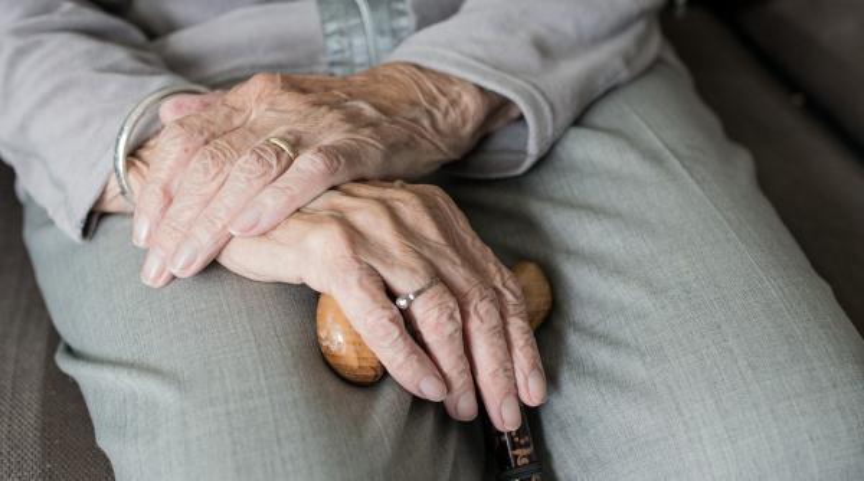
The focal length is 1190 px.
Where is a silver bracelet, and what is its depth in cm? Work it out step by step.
Position in the image: (131, 128)
Edges: (114, 176), (174, 85)
Apparent span = √((174 - 114)² + (176 - 85)²) = 109 px
Actual span ≈ 5.6 cm
Depth = focal length · actual span / apparent span = 1190 · 5.6 / 109 = 61.1 cm
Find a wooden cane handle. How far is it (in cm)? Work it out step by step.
Position in the image: (367, 363)
Edges: (321, 352), (549, 288)
Apparent span = √((549 - 321)² + (352 - 288)²) = 237 px
Actual span ≈ 11.2 cm
Depth = focal length · actual span / apparent span = 1190 · 11.2 / 237 = 56.2 cm
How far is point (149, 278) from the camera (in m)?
0.58
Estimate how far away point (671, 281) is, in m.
0.60
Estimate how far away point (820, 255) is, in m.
0.73
